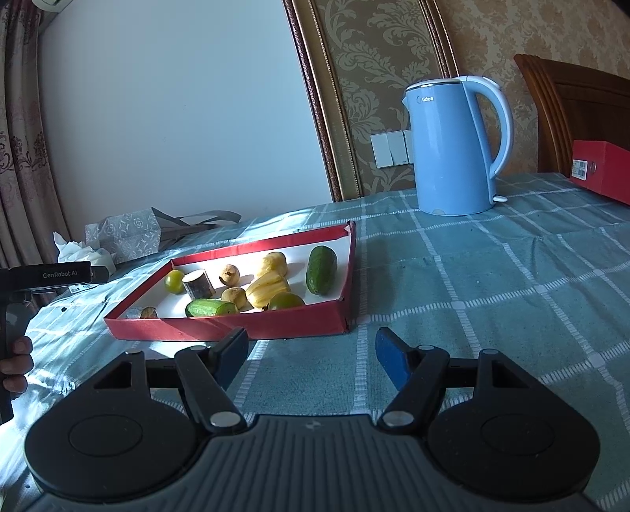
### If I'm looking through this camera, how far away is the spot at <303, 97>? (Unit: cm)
72.6 cm.

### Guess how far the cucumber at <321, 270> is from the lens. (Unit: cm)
30.4 cm.

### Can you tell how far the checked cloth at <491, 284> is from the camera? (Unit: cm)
24.9 cm.

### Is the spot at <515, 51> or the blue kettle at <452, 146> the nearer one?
The blue kettle at <452, 146>.

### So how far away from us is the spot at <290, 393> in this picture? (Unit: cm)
19.6 cm.

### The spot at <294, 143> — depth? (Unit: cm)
78.5 cm.

